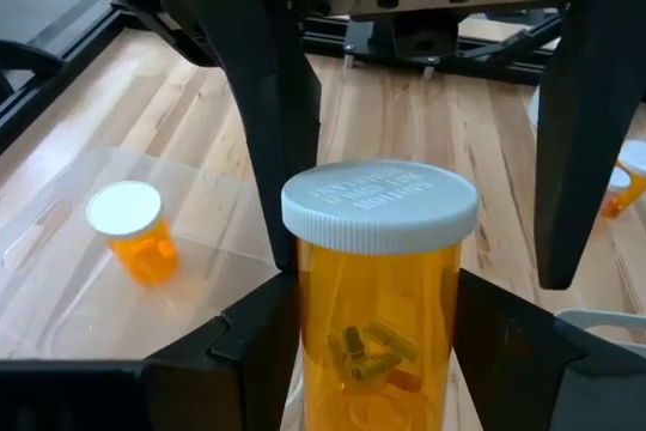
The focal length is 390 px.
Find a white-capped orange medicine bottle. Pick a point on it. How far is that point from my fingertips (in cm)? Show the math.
Where the fingertips would meet: pixel (380, 286), depth ≈ 11.0 cm
White-capped orange medicine bottle: pixel (381, 216), depth ≈ 7.5 cm
Ahead = object depth − fingertip depth = 7.5 − 11.0 = -3.5 cm
Right of the fingertips ≈ -0.3 cm
Down from the fingertips ≈ -2.0 cm
Distance = √(ahead² + right² + down²) = √((-3.5)² + (-0.3)² + (-2.0)²) = 4.0 cm
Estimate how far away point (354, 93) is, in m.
0.470
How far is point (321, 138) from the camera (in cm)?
41.5
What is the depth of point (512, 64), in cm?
50.7
